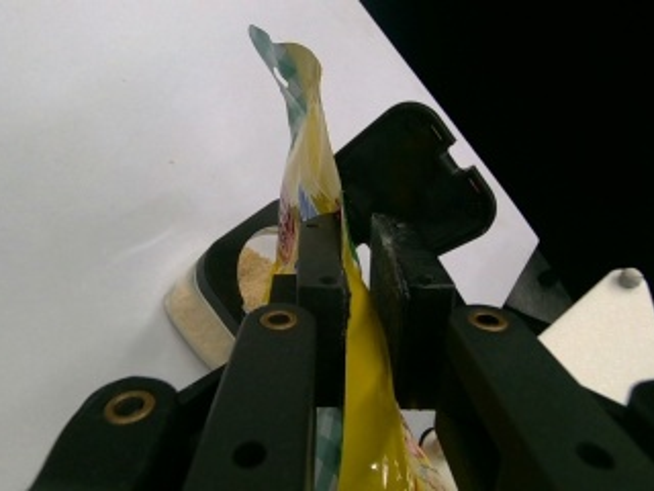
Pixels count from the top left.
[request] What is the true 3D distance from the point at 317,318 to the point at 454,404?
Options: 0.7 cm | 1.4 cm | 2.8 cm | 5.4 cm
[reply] 2.8 cm
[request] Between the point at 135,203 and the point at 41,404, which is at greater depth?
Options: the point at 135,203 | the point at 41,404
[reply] the point at 135,203
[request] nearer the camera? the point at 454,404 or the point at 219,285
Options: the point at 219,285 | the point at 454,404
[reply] the point at 454,404
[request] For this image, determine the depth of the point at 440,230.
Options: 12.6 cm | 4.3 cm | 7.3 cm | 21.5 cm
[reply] 21.5 cm
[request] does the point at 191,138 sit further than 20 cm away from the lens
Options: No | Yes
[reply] Yes
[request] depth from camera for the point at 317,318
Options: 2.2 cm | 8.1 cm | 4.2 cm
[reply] 8.1 cm
